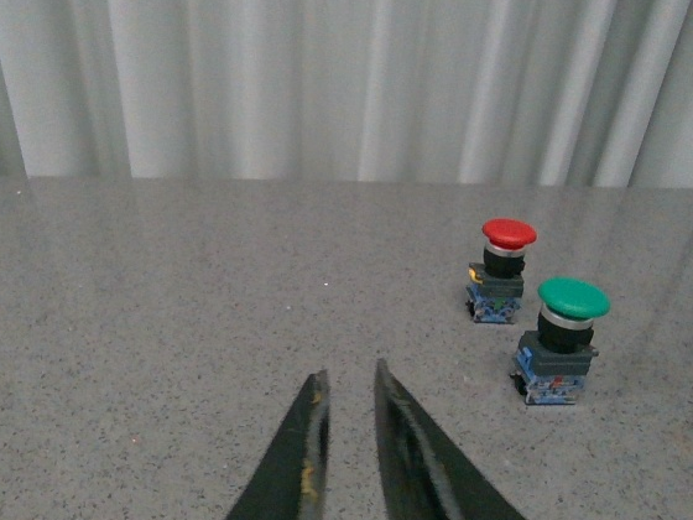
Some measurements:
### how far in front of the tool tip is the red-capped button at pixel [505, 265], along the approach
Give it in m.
roughly 0.243 metres

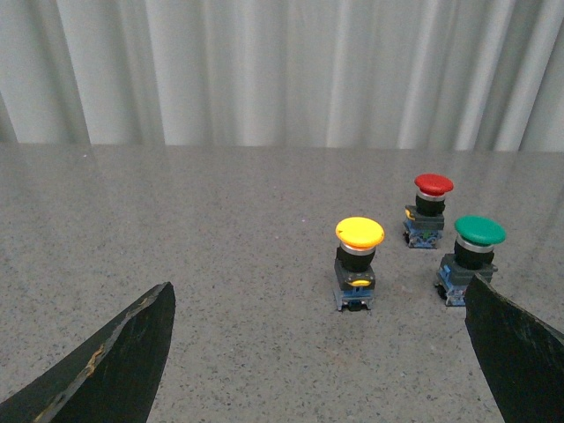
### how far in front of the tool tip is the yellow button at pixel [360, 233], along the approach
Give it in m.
roughly 0.158 metres

